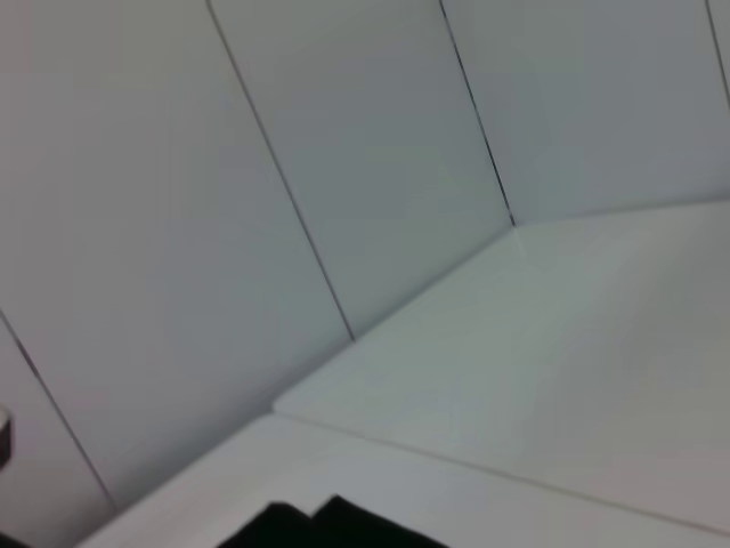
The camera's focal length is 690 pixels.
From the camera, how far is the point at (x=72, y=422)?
approx. 828 mm
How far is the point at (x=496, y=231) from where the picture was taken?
approx. 1182 mm
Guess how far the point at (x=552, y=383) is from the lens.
approx. 687 mm
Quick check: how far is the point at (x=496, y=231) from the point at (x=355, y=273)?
approx. 293 mm
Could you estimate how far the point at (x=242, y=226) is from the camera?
approx. 923 mm
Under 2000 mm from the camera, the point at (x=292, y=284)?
yes
